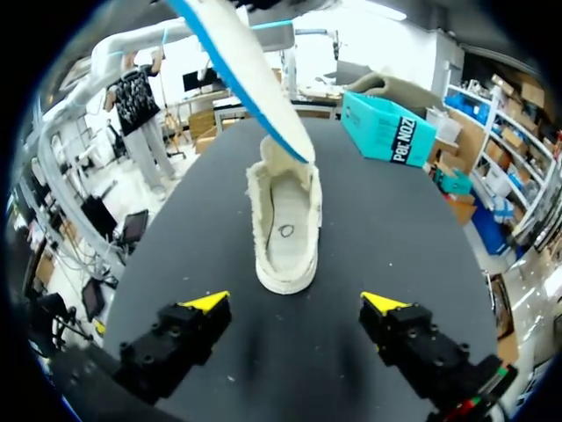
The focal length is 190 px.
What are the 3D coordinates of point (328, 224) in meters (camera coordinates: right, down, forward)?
(0.059, 0.000, 0.297)

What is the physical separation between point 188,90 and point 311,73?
202.4 cm

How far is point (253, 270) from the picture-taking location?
0.24 meters

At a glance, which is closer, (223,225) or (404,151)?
(223,225)

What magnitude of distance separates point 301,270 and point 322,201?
169 millimetres

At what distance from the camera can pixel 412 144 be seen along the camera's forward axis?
40.9 cm

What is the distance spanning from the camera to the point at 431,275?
228 millimetres

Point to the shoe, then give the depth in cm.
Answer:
(283, 225), 27.8 cm

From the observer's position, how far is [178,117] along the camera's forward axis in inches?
95.20

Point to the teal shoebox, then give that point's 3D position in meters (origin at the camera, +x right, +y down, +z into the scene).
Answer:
[386, 127], at (0.245, -0.251, 0.386)

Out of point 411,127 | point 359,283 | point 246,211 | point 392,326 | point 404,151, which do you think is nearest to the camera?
point 392,326

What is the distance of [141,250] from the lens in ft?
0.82

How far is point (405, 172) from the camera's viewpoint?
434 millimetres

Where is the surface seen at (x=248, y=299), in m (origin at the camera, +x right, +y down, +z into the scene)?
(-0.056, 0.093, 0.213)

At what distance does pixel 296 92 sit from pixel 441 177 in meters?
1.45

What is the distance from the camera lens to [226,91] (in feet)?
7.00

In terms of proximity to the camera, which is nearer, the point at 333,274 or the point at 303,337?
the point at 303,337

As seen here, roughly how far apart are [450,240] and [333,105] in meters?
1.31

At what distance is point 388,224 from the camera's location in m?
0.30
